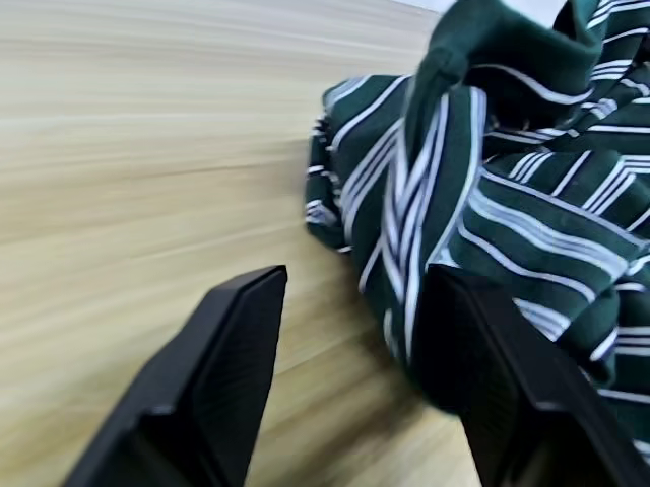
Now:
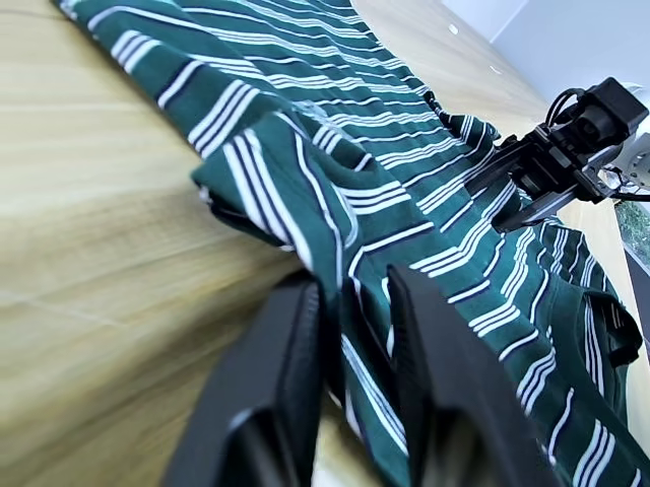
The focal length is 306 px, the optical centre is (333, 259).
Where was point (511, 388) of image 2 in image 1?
on the gripper
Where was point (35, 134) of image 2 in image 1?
[193, 268]
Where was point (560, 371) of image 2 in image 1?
out of view
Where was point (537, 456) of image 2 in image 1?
on the gripper
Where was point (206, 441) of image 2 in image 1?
on the gripper
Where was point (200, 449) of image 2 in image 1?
on the gripper
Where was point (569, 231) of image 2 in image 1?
out of view
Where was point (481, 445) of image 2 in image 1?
on the gripper
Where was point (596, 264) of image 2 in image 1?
out of view
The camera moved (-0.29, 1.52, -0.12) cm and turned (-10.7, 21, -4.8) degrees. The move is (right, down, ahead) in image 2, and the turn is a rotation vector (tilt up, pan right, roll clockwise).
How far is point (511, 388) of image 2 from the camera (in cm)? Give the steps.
Match in image 1: it moves with the camera, so can't triangulate
Depth ≈ 5.5 cm
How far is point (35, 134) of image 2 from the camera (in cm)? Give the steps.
Match in image 1: (193, 268)
Lens distortion: small
Corrected for the turn = (193, 268) rotated by (10.7, -21, 4.8) degrees = (18, 182)
Parallax in y = 182 − 134 = 48 px
Pixels from centre = 182 − 259 = -77 px
Depth = (focal length × move down − pixels from centre × move ahead) / parallax = (306 × 1.52 − (-77) × (-0.12)) / 48 = (465.12 − 9.24) / 48 = 455.88 / 48 = 9.5 cm
